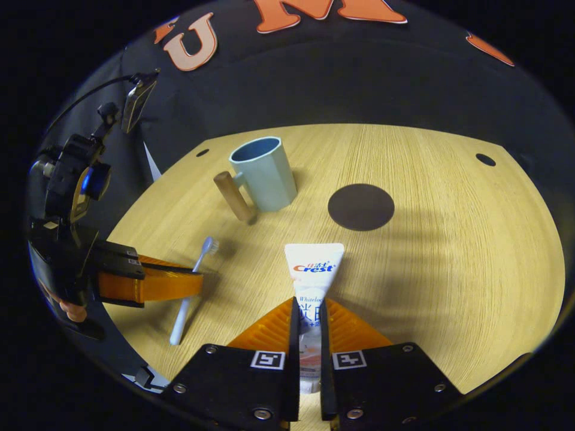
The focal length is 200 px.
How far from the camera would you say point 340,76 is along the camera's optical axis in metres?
0.371

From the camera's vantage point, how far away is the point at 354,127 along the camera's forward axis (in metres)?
0.481

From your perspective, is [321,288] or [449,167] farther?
[449,167]

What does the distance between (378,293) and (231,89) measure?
28.99 inches

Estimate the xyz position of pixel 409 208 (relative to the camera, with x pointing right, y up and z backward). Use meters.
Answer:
(0.171, 0.013, -0.234)

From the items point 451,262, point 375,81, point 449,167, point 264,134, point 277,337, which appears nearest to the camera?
point 277,337

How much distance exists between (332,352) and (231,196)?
0.205 meters

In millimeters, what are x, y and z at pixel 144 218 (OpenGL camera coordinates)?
(-385, -6, -414)

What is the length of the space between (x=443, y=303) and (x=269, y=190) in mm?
268

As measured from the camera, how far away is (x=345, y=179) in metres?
0.312

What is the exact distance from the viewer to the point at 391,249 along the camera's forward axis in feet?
0.656

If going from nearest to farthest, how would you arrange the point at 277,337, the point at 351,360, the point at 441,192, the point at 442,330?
1. the point at 351,360
2. the point at 277,337
3. the point at 442,330
4. the point at 441,192

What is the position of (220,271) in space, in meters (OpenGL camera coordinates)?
(-0.091, -0.084, -0.239)

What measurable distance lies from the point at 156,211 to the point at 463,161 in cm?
74.9

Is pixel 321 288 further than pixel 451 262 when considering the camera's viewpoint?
No

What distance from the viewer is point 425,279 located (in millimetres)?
159

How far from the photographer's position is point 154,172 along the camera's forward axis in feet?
2.869

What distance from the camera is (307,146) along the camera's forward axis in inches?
17.06

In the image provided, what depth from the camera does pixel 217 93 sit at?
0.533 metres

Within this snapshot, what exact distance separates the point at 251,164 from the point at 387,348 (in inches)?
9.29

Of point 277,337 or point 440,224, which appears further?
point 440,224

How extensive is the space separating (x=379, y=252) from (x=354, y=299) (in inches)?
2.77

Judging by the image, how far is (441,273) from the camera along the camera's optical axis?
0.157m
